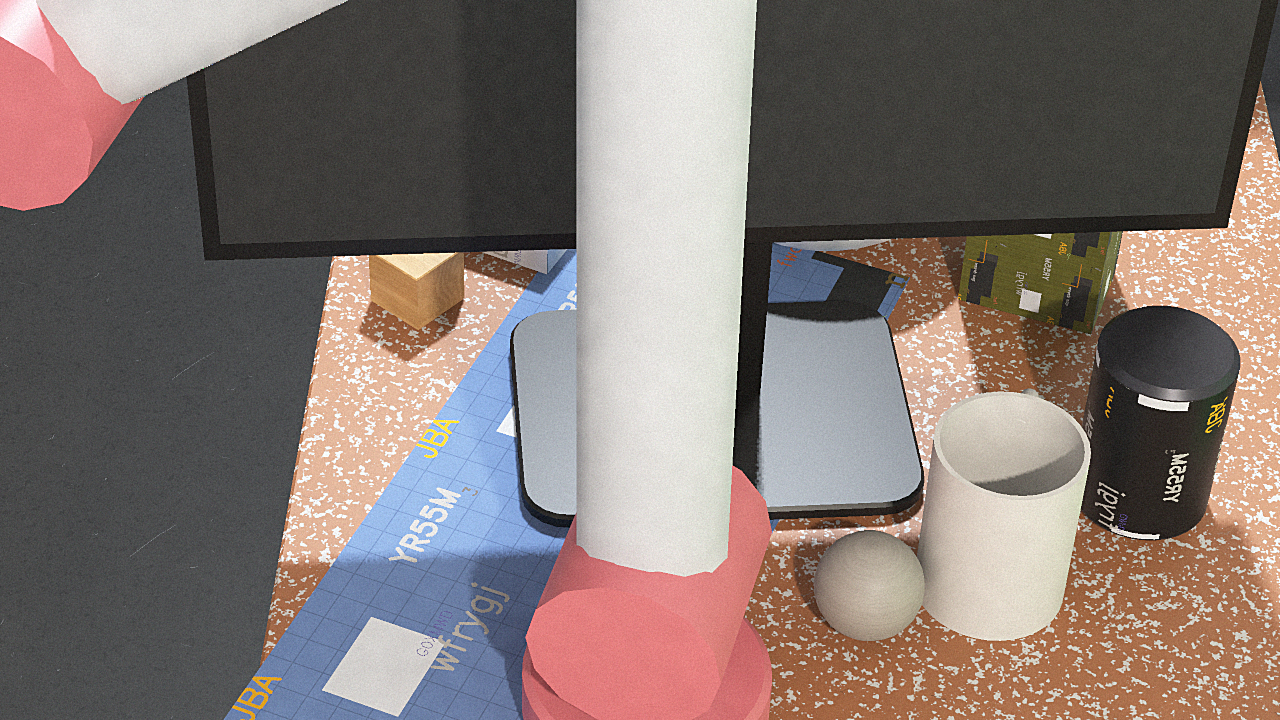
Query: From the ball at (869, 585), how far is the surface at (597, 508) (cm)? Write numbers in words.
Result: Nineteen centimetres
Query: What is the Euclidean distance between the monitor at (825, 163) and the block at (417, 284) (cm)? Write numbers in words.
Result: Twenty-seven centimetres
Query: Can you tell how far the ball at (869, 585) is from the camera (cm)? Write numbers in words.
Result: One hundred thirty-eight centimetres
Query: distance from camera to the block at (417, 284) (cm)? Write numbers in words.
Result: One hundred fifty-six centimetres
